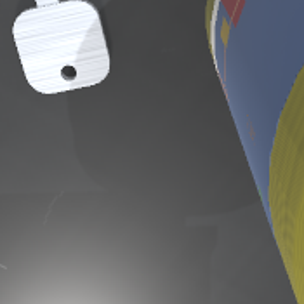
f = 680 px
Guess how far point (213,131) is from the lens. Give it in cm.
It's 18.1 centimetres away.
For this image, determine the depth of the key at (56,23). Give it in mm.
Looks like 166 millimetres.
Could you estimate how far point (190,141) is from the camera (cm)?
About 18.2 centimetres from the camera.
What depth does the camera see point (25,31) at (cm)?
Estimated at 16.7 centimetres.
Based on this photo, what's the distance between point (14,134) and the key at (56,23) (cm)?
My estimate is 3.3 centimetres.
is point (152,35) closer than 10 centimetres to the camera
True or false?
False.
